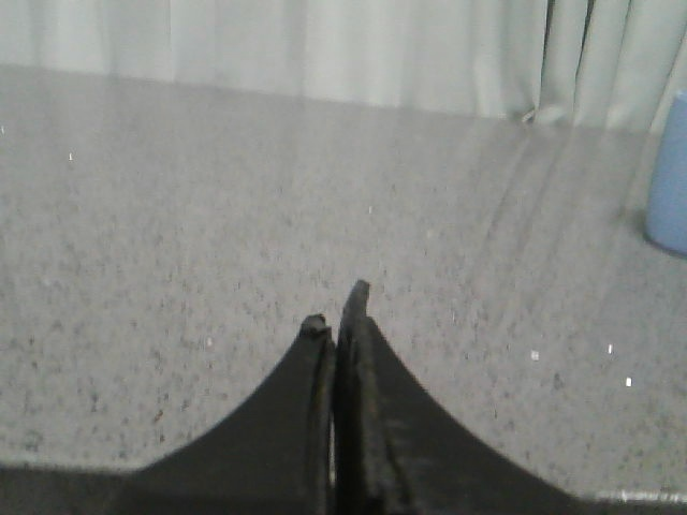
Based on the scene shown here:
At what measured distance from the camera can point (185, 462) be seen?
6.2 cm

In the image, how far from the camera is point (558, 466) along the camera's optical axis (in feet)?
0.666

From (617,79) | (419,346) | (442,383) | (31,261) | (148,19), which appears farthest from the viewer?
(617,79)

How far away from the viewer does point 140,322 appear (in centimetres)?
25.4

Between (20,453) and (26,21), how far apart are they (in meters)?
0.705

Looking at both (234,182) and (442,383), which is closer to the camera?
(442,383)

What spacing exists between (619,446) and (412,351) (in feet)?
0.307

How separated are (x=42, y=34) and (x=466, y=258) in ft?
2.187

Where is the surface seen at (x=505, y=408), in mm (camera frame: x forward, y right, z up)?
(228, 69, -75)

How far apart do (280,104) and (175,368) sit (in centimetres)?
52.9

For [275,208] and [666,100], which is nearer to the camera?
[275,208]

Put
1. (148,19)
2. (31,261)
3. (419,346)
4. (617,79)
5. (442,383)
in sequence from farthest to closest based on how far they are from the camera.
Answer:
(617,79) → (148,19) → (31,261) → (419,346) → (442,383)

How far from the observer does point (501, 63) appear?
2.458 feet

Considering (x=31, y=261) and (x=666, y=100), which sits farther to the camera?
(x=666, y=100)

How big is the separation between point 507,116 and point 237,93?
39.5 centimetres

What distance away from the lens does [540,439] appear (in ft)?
0.703

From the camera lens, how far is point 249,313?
0.271 meters

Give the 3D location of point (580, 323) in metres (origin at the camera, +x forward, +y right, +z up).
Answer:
(0.295, 0.131, -0.050)

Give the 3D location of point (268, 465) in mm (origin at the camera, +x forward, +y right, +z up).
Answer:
(62, -9, -27)

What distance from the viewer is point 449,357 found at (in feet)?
0.838

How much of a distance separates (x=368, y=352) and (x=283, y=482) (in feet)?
0.142

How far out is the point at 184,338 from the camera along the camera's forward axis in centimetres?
24.7

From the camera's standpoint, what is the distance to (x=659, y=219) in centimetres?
40.1
